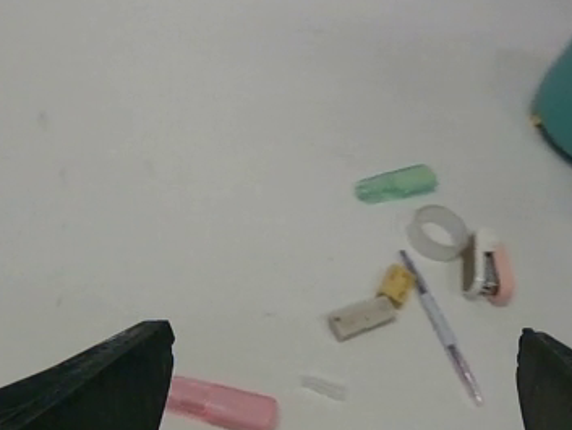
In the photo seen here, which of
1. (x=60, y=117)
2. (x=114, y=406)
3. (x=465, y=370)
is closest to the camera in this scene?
(x=114, y=406)

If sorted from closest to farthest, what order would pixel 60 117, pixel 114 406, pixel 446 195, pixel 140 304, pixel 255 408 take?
1. pixel 114 406
2. pixel 255 408
3. pixel 140 304
4. pixel 60 117
5. pixel 446 195

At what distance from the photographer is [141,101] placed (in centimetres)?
56.0

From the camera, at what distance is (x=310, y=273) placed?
50.8 centimetres

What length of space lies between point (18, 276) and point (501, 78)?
1.827 feet

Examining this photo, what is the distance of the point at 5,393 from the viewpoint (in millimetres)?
102

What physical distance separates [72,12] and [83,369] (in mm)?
544

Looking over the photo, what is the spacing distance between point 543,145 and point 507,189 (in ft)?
0.330

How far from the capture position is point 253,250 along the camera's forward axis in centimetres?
50.6

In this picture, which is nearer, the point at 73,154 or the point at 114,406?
the point at 114,406

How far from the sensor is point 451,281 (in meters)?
0.544

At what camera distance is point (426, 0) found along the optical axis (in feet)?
2.554

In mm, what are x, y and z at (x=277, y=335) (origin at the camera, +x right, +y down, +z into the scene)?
(-5, 89, 469)

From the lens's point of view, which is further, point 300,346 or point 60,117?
point 60,117

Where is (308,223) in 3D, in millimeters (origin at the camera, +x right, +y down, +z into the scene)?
(20, 7, 537)

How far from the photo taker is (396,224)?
563 mm

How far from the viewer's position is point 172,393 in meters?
0.416

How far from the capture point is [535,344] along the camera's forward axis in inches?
4.93

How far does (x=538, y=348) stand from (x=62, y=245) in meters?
0.400

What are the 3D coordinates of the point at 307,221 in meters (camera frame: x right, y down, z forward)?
(0.019, 0.006, 0.537)

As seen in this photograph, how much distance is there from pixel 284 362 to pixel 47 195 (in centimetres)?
20.9

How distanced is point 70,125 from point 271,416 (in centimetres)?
27.5

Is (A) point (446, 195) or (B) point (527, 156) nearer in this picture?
(A) point (446, 195)
